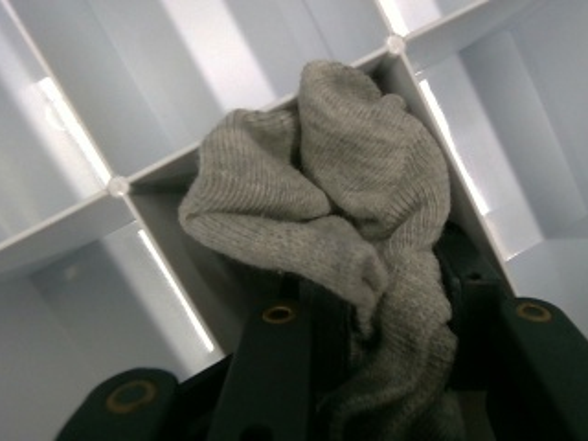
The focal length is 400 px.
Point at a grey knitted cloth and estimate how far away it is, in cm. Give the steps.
Pixel: (318, 197)
Endpoints: (258, 112), (446, 380)
Span in the image = √((446 - 258)² + (380 - 112)²) = 327 px
True span ≈ 5.5 cm
Depth = focal length × true span / span in the image = 400 × 5.5 / 327 = 6.7 cm
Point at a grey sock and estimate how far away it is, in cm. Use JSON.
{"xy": [372, 157], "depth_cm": 6.8}
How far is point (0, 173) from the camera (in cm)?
11.8
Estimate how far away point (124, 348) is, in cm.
12.6
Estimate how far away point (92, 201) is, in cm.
7.3
